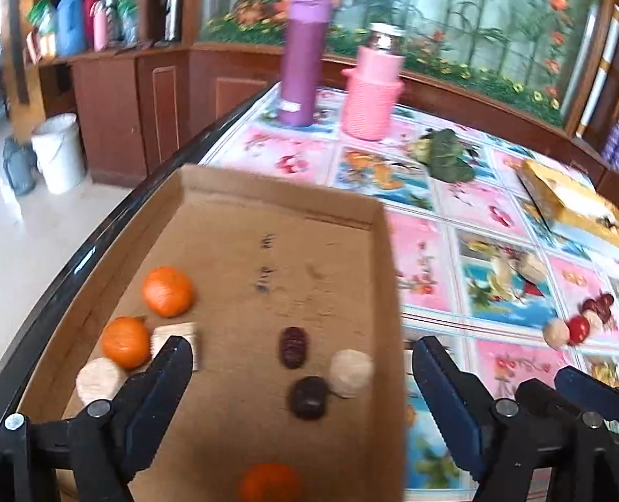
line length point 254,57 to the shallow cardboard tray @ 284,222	1173 mm
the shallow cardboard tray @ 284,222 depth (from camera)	311 mm
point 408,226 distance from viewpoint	341 mm
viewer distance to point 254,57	1174 mm
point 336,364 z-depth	190 mm
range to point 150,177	351 mm
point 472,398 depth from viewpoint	75 mm
